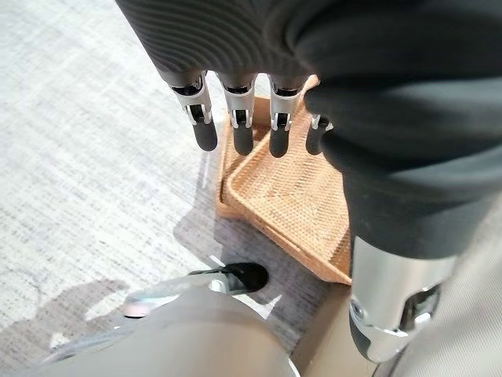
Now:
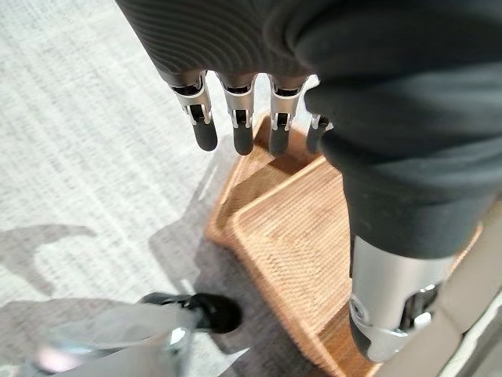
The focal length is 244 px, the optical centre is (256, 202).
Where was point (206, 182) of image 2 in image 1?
[204, 171]
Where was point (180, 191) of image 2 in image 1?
[184, 185]
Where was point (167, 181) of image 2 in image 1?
[172, 181]
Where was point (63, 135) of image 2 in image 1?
[77, 169]
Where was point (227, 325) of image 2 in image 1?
[258, 281]
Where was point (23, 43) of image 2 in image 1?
[17, 105]
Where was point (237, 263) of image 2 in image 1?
[252, 230]
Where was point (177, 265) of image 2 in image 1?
[202, 246]
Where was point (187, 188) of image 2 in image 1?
[190, 181]
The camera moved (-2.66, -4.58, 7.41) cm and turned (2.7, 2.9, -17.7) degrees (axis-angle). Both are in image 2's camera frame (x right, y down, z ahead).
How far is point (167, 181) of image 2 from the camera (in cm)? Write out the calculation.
Match in image 1: (172, 181)
Lens distortion: small
With the camera's turn undone = (172, 181) rotated by (-2.7, -2.9, 17.7) degrees = (167, 165)
Shift in y = 165 - 181 = -16 px
Pixels from centre = 165 - 202 = -37 px
Depth = (focal length * move down - pixels from centre * move ahead) / shift = (244 * (-4.58) - (-37) * 7.41) / (-16) = (-1117.52 - (-274.17)) / (-16) = -843.35 / (-16) = 52.7 cm
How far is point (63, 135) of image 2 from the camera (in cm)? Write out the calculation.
Match in image 1: (77, 169)
Lens distortion: small
With the camera's turn undone = (77, 169) rotated by (-2.7, -2.9, 17.7) degrees = (77, 123)
Shift in x = 77 - 63 = 14 px
Pixels from centre = 77 - 256 = -179 px
Depth = (focal length * move right - pixels from centre * move ahead) / shift = (244 * (-2.66) - (-179) * 7.41) / 14 = (-649.04 - (-1326.39)) / 14 = 677.35 / 14 = 48.4 cm
